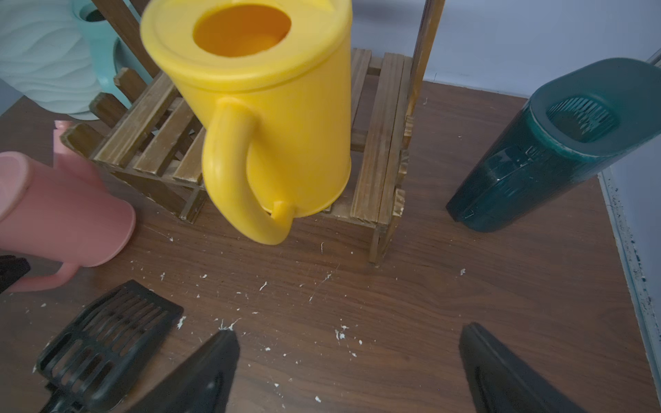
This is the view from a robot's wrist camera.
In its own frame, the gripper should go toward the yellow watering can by 3.5 cm to the left and 9.6 cm up.
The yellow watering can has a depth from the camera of 9.1 cm.
